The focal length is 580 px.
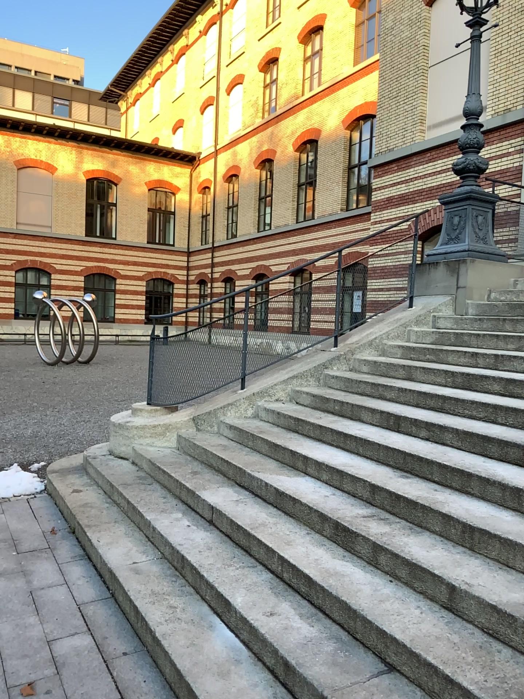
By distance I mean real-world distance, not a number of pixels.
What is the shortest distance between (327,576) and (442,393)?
201 centimetres

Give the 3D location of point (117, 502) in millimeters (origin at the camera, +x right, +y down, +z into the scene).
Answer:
(-1098, 1228, 4430)

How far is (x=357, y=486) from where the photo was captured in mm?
3559

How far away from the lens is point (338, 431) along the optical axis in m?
4.34

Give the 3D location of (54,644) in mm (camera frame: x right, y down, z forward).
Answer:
(-1026, 1503, 2879)

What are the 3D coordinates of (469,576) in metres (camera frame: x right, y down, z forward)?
(0.88, 0.99, 2.45)

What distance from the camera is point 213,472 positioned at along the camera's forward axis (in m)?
4.45

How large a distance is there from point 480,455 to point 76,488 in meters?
3.33

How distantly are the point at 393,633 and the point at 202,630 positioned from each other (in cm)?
95

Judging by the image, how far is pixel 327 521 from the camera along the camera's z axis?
3254 millimetres

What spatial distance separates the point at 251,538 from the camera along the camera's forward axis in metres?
3.31

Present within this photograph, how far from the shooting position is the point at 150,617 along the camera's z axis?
112 inches

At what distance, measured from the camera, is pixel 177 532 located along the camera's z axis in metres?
3.60

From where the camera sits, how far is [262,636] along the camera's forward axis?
251cm

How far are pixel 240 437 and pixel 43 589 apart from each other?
191cm

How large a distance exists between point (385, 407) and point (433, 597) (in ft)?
6.43

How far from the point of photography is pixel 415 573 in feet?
8.62
